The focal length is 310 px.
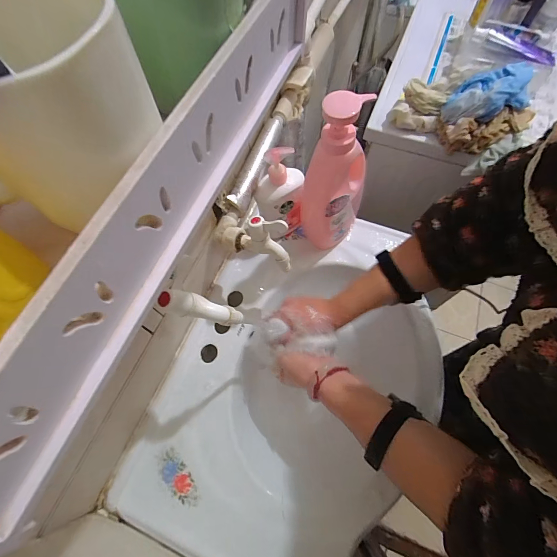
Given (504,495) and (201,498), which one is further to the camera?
(201,498)

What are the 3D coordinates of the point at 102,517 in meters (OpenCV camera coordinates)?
(-0.252, 0.342, 0.455)

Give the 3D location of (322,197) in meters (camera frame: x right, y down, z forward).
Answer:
(0.075, -0.137, 0.517)

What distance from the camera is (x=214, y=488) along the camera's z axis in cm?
46.8

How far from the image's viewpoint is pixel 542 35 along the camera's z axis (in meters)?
0.620

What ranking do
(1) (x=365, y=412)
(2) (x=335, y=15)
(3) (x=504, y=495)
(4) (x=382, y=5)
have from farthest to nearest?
(4) (x=382, y=5)
(2) (x=335, y=15)
(1) (x=365, y=412)
(3) (x=504, y=495)

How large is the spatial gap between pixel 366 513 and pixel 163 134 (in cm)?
54.0

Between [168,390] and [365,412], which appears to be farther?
[168,390]

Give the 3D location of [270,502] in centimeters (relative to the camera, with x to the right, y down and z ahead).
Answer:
(-1.2, 32.3, 46.0)

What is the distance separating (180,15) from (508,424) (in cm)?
31.1

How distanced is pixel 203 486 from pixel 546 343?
472 millimetres

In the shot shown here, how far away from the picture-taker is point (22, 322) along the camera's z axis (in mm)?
110

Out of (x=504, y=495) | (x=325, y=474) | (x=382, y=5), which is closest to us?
(x=504, y=495)

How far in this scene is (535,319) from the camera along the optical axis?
22.3 cm

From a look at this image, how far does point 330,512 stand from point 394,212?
0.650 metres

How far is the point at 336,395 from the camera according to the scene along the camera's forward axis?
16.45 inches

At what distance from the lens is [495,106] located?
54.0 cm

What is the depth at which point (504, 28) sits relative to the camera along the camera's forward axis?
2.027 ft

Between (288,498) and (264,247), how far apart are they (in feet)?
1.230

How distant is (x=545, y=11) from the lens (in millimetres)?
622

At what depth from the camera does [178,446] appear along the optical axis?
0.496m

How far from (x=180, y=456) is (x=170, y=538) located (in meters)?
0.100
